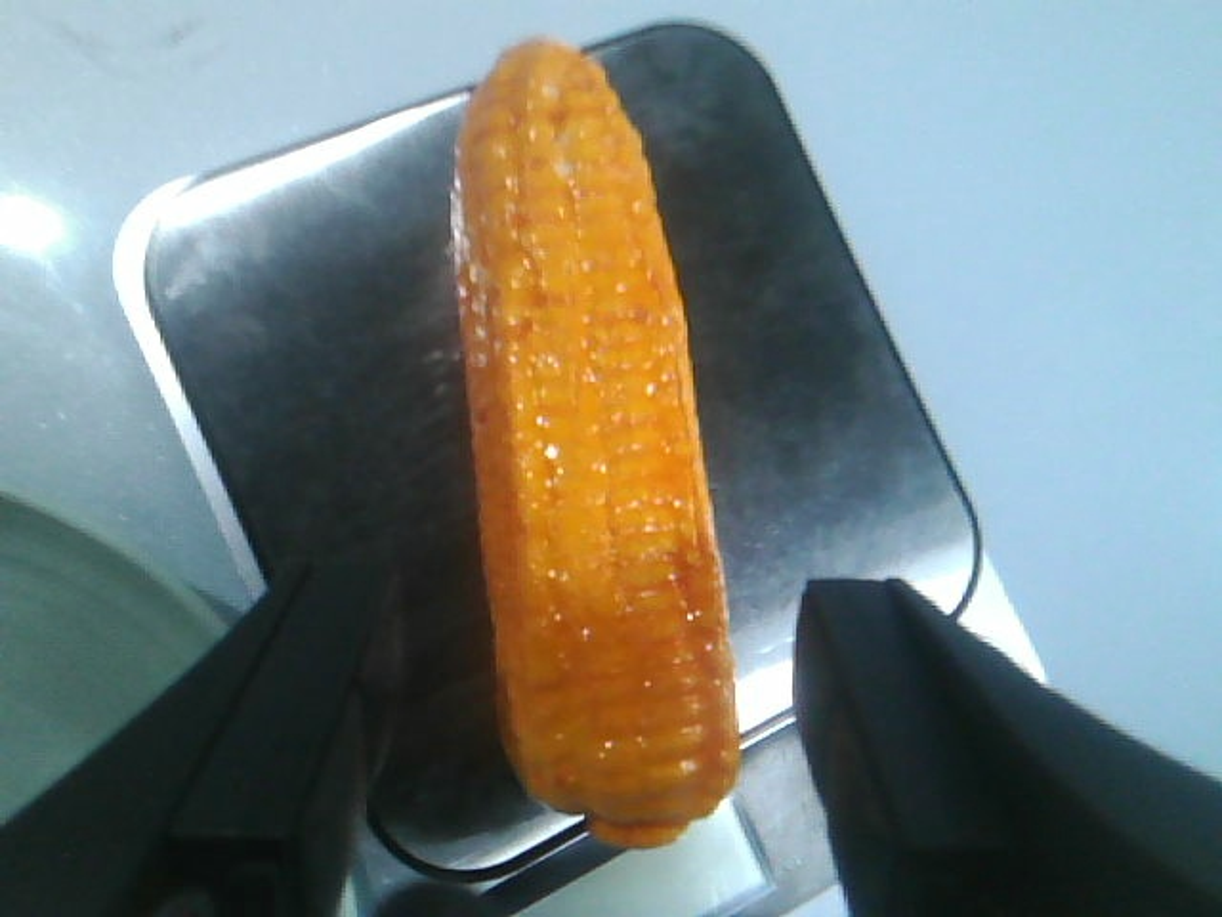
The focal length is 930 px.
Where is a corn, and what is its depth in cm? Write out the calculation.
Pixel: (590, 438)
Edge pixels: (543, 41), (634, 846)
Apparent size = √((634 − 543)² + (846 − 41)²) = 810 px
Actual size ≈ 13.3 cm
Depth = focal length × actual size ÷ apparent size = 930 × 13.3 ÷ 810 = 15.3 cm
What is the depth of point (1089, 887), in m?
0.066
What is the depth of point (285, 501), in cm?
17.3
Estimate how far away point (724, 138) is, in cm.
20.4
